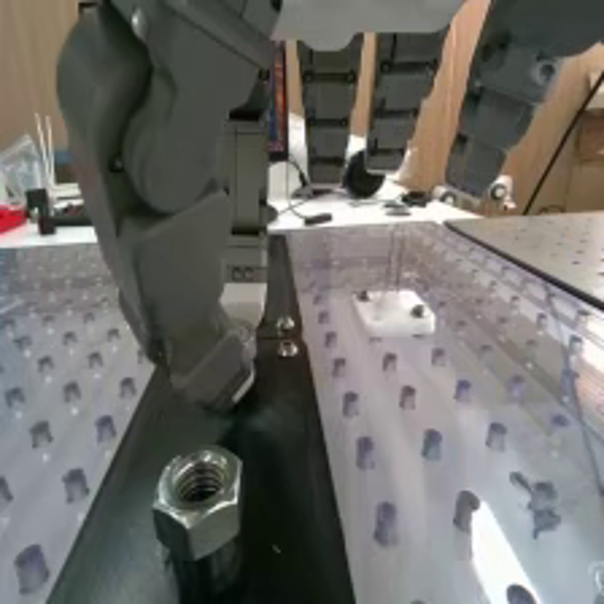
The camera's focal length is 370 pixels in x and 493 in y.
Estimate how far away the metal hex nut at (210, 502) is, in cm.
7.7
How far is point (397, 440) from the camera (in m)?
0.132
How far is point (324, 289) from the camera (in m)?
0.256
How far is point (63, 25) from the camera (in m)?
2.304
